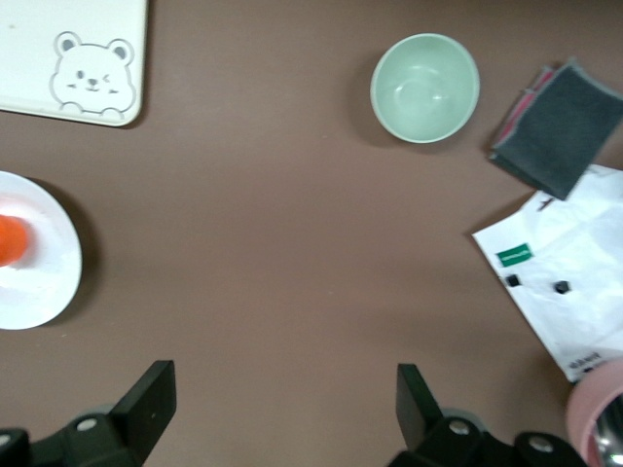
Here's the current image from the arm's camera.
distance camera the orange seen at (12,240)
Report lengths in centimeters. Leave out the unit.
50.5

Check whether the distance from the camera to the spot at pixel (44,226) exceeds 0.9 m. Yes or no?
No

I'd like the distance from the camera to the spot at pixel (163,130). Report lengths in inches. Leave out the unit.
20.0

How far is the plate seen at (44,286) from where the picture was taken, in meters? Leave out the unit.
0.547

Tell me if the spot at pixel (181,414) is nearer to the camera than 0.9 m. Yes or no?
Yes

